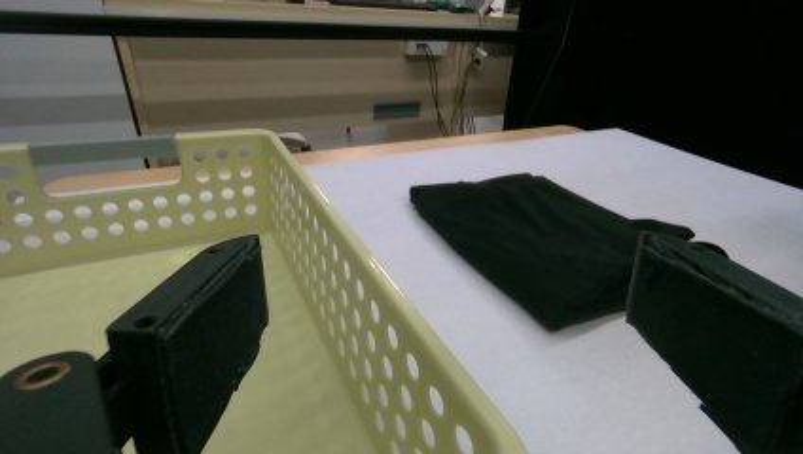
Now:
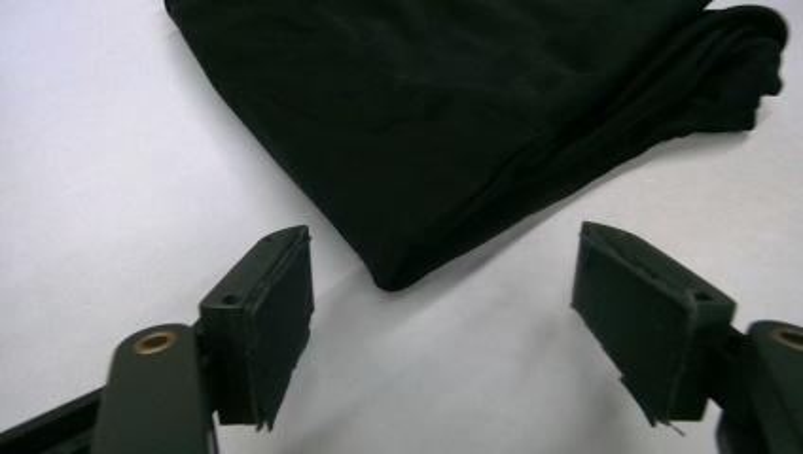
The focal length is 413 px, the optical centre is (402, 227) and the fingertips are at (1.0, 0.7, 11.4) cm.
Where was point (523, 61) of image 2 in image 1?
[599, 248]
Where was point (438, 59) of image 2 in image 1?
[557, 243]
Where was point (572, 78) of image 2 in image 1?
[625, 258]
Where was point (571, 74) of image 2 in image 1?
[624, 256]
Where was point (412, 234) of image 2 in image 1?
[565, 302]
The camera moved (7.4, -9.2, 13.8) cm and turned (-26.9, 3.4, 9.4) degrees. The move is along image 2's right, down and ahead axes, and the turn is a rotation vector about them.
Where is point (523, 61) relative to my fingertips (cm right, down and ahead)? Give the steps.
Same point in image 1: (599, 248)
Lens distortion: small
Without the rotation = (599, 248) rotated by (26.9, -3.4, -9.4) degrees = (573, 11)
Disparity in x = 573 − 523 = 50 px
Pixels from centre = 573 − 402 = 171 px
Depth = (focal length × move right − pixels from centre × move ahead) / disparity = (413 × 7.4 − 171 × 13.8) / 50 = (3056.2 − 2359.8) / 50 = 696.4 / 50 = 13.9 cm
Right of the camera = (x − centre x) × depth / focal length = (523 − 402) × 13.9 / 413 = 4.1 cm
Down from the camera = (y − centre y) × depth / focal length = (61 − 227) × 13.9 / 413 = -5.6 cm
Offset = (right, down, depth) − fingertips = (4.1, -5.6, 13.9) − (1.0, 0.7, 11.4) = (3.1, -6.3, 2.5) cm
Is that point where the fingertips would close? no
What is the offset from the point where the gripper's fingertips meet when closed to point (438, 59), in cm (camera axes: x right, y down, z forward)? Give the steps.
Same point in image 1: (557, 243)
Lens distortion: small
Without the rotation = (557, 243) rotated by (26.9, -3.4, -9.4) degrees = (529, 12)
Disparity in x = 529 − 438 = 91 px
Pixels from centre = 529 − 402 = 127 px
Depth = (focal length × move right − pixels from centre × move ahead) / disparity = (413 × 7.4 − 127 × 13.8) / 91 = (3056.2 − 1752.6) / 91 = 1303.6 / 91 = 14.3 cm
Right of the camera = (x − centre x) × depth / focal length = (438 − 402) × 14.3 / 413 = 1.2 cm
Down from the camera = (y − centre y) × depth / focal length = (59 − 227) × 14.3 / 413 = -5.8 cm
Offset = (right, down, depth) − fingertips = (1.2, -5.8, 14.3) − (1.0, 0.7, 11.4) = (0.2, -6.5, 2.9) cm
Is that point where the fingertips would close? no
